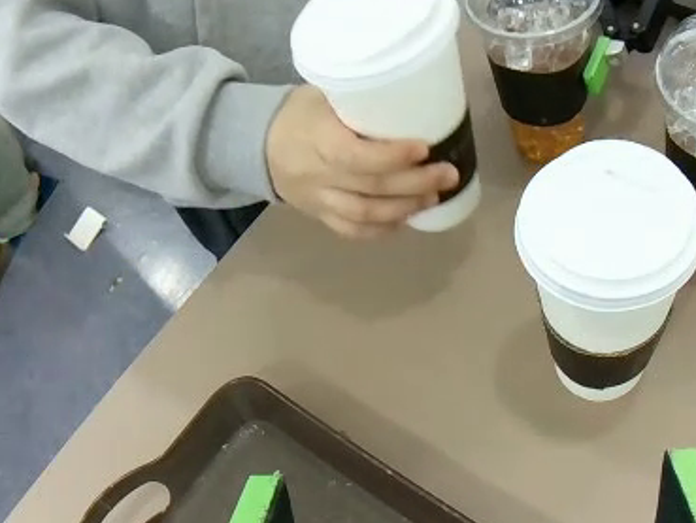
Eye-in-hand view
Which of these two is further from the camera: the spot at pixel (395, 291), the spot at pixel (617, 501)?
the spot at pixel (395, 291)
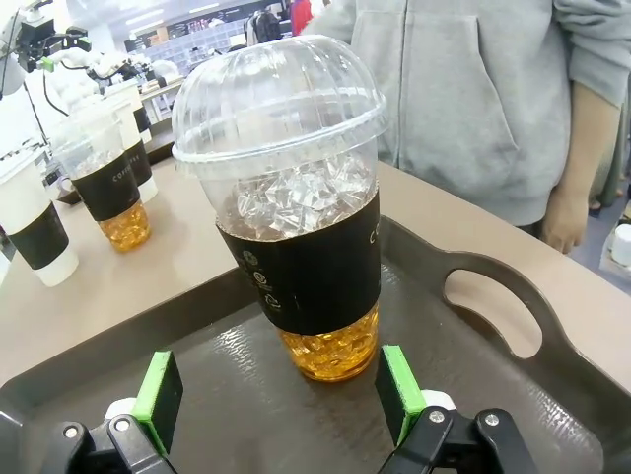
Which of these two is further from the camera: the spot at pixel (180, 143), the spot at pixel (145, 300)?
the spot at pixel (145, 300)
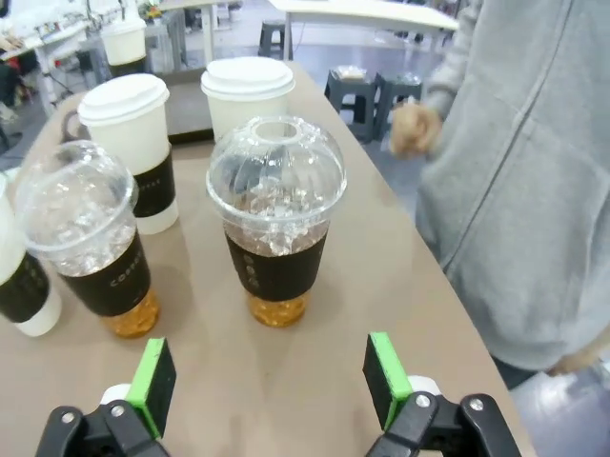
Which of these two is further from the camera: the spot at pixel (275, 194), the spot at pixel (111, 288)?
the spot at pixel (111, 288)
